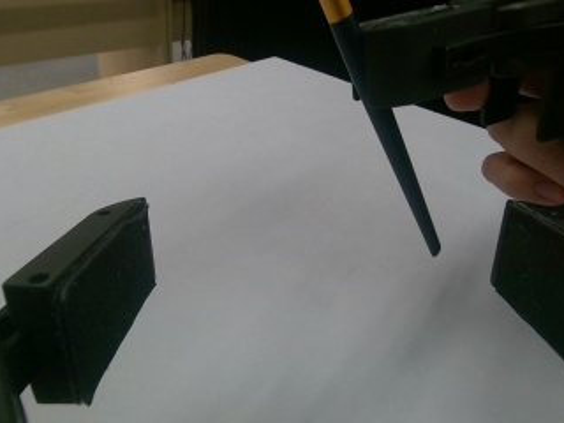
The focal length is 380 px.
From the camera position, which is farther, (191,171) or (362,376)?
(191,171)

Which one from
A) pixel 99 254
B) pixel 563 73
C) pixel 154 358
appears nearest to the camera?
pixel 99 254

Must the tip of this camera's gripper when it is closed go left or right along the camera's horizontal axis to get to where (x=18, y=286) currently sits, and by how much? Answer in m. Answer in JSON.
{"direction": "left", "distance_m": 0.051}

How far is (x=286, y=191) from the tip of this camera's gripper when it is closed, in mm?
185

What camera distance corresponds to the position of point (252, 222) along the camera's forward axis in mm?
261

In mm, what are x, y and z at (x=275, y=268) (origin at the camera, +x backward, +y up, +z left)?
(-230, -34, 4)

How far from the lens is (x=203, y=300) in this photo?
204 mm

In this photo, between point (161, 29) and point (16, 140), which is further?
point (161, 29)

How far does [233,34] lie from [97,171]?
47.80 inches

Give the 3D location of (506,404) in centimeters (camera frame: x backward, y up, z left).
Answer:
(-17.9, -9.1, -10.6)

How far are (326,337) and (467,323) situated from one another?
0.279 ft

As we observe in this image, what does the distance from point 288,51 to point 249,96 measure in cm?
85.5

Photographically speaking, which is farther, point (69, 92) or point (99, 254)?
point (69, 92)

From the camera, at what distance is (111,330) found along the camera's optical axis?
78 millimetres

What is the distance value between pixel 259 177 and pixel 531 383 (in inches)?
8.54

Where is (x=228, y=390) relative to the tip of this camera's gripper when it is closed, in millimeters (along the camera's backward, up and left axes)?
(-54, -71, 34)

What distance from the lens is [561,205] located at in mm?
172

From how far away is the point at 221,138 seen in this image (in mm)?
349

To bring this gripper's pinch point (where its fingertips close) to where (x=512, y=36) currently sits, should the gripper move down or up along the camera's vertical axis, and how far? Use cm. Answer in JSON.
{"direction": "up", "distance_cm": 5.8}

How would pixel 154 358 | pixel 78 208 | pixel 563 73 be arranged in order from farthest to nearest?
pixel 78 208, pixel 154 358, pixel 563 73

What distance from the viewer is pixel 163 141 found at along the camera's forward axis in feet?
1.087

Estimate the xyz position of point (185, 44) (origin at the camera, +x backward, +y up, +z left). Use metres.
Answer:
(-1.786, 0.780, 0.450)

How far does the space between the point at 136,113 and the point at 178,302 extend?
0.233m

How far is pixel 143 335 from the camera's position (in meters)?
0.183

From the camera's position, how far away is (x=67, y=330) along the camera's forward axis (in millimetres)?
63

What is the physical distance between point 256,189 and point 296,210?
0.123 feet

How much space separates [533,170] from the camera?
174mm
